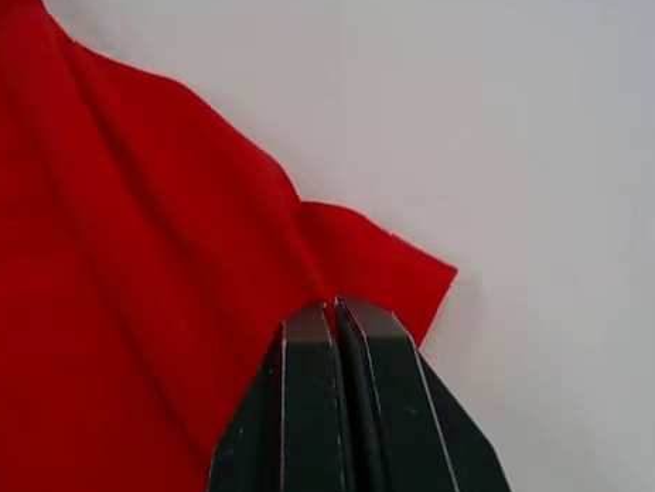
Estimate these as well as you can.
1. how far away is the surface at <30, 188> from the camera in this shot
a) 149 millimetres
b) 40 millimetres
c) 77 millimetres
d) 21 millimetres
a
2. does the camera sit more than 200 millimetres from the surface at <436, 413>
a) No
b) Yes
a
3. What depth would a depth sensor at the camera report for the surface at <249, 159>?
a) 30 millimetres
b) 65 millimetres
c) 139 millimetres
c
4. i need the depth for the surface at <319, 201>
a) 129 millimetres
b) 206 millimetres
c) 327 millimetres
a
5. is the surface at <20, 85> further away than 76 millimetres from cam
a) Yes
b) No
a
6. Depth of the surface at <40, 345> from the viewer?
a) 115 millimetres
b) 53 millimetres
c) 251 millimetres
a
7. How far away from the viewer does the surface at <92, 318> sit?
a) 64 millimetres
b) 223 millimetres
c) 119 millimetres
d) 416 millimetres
c
